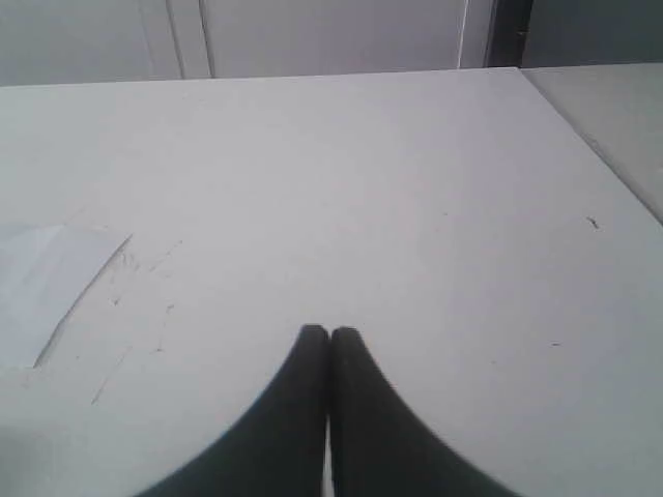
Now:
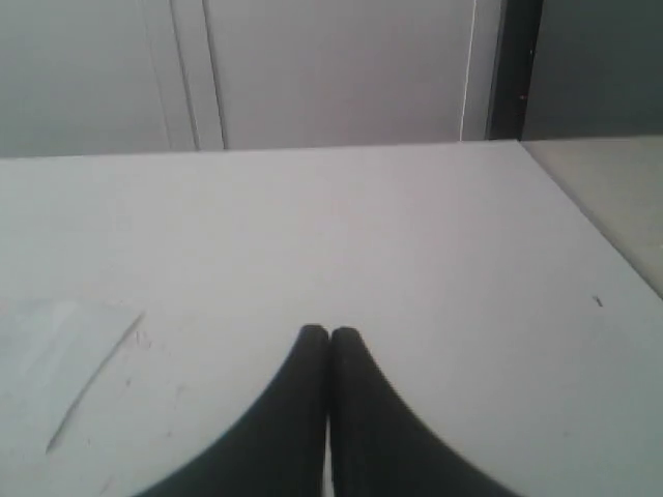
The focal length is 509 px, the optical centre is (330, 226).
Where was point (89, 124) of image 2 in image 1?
[68, 49]
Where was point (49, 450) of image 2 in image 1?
[37, 366]
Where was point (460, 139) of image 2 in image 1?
[458, 66]
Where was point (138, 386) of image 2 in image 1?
[126, 306]
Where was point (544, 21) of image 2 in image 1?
out of view
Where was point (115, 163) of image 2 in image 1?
[96, 86]
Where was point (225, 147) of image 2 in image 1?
[212, 74]
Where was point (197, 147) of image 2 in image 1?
[182, 74]
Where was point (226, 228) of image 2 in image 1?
[213, 152]
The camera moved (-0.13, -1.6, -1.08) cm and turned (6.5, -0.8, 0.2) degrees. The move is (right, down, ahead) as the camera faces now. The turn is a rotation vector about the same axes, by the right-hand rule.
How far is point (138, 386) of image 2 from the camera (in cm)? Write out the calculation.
Same point in image 1: (126, 306)
Lens distortion: small
Corrected for the turn = (126, 306) rotated by (-6.5, 0.8, -0.2) degrees = (130, 367)
Shift in y = 367 - 386 = -19 px
Pixels from centre = 367 - 226 = 141 px
Depth = (focal length * move down - pixels from centre * move ahead) / shift = (509 * (-1.6) - 141 * (-1.08)) / (-19) = (-814.4 - (-152.28)) / (-19) = -662.12 / (-19) = 34.8 cm
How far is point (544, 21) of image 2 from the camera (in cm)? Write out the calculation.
Same point in image 1: out of view, so can't triangulate
Depth by eye: about 78.0 cm
